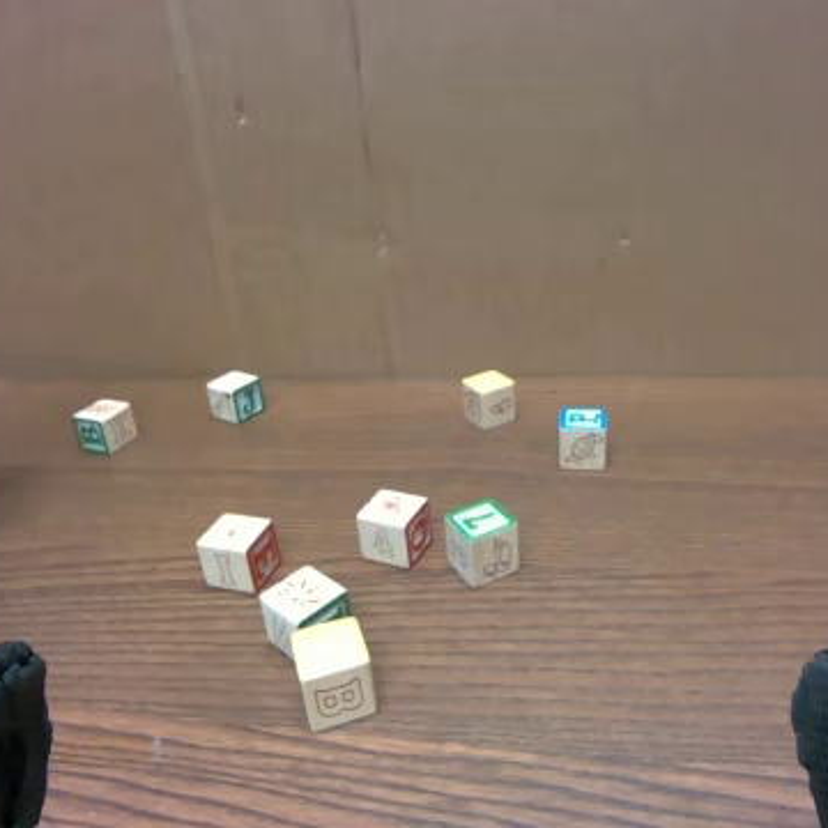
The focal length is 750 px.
Question: which direction in depth does the blue-faced cube located at 580,422 travel to get to the pale yellow cube located at 332,652: farther from the camera or closer to it?
Answer: closer

Question: Relative to the pale yellow cube located at 332,652, is the blue-faced cube located at 580,422 up or down in the image?
Answer: up

Question: If the pale yellow cube located at 332,652 stays put, which way does the blue-faced cube located at 580,422 go to reach it, right or left?
Answer: left

